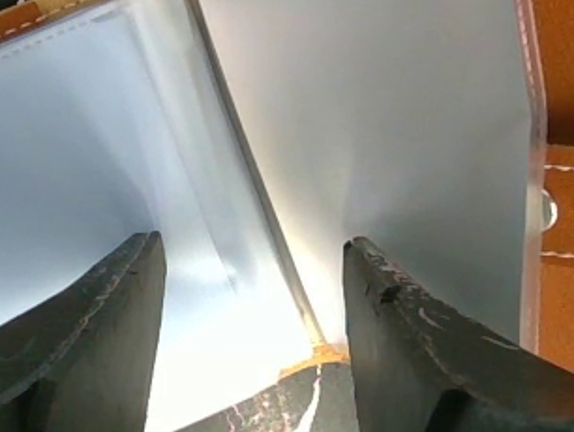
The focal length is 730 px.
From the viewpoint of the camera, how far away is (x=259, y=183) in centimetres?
16.2

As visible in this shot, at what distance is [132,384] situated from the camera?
0.388ft

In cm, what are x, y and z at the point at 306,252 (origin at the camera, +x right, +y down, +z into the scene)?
(0.4, 0.8, 16.6)

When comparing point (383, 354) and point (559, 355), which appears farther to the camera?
point (559, 355)

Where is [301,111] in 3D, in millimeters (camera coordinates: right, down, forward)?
(3, -20, 139)

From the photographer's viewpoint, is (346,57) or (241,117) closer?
(346,57)

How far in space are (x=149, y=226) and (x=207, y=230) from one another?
1.3 centimetres

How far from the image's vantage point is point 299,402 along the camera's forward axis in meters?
0.192

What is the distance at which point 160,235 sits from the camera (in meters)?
0.146

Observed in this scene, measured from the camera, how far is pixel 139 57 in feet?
0.466

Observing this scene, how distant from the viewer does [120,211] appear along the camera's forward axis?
0.504 feet

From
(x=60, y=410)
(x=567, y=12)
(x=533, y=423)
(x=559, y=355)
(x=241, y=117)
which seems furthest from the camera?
(x=241, y=117)

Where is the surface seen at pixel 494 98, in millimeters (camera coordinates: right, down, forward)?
(31, -18, 111)

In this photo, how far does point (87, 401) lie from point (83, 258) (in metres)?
0.071

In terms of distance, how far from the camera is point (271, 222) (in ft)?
0.547

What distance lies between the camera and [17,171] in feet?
0.468

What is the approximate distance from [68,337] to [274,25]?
71mm

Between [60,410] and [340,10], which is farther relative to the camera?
[340,10]

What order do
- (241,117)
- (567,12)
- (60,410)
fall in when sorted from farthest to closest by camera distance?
(241,117) → (567,12) → (60,410)

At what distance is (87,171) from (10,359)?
0.071m

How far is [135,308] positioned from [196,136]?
4.6 cm

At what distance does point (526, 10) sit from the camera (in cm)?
10.7

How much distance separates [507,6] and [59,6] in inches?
3.16
